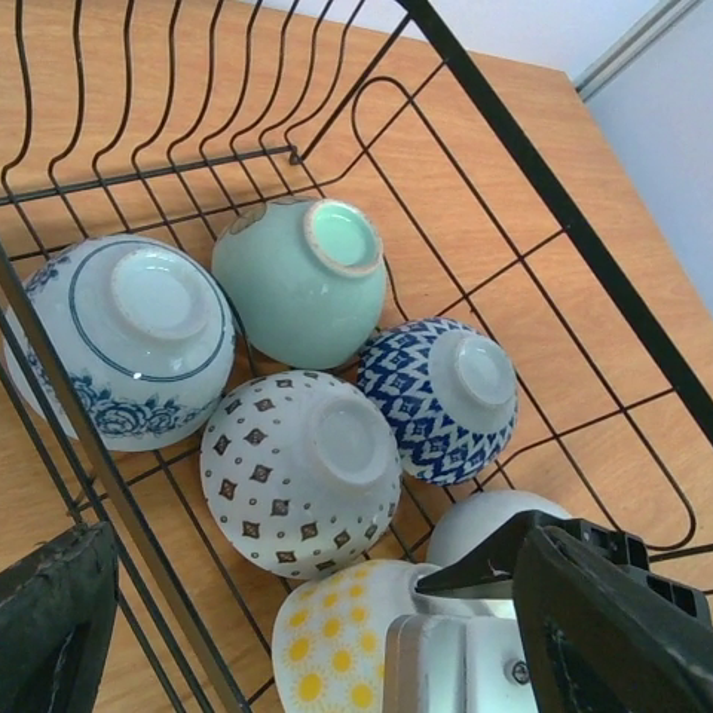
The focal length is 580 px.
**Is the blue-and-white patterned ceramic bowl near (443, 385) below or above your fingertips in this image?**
above

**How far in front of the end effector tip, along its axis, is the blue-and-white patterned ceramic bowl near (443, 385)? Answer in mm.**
approx. 233 millimeters

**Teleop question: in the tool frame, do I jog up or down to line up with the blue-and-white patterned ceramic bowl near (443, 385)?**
down

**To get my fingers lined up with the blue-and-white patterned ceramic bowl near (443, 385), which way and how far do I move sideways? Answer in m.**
0.074 meters right

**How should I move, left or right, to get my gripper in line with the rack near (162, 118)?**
left

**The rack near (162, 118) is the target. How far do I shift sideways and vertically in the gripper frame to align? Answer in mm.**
104 millimeters left, then 44 millimeters up

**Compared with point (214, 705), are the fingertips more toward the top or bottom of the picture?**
top

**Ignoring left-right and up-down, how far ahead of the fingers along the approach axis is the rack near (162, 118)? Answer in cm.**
approx. 33.7 centimeters

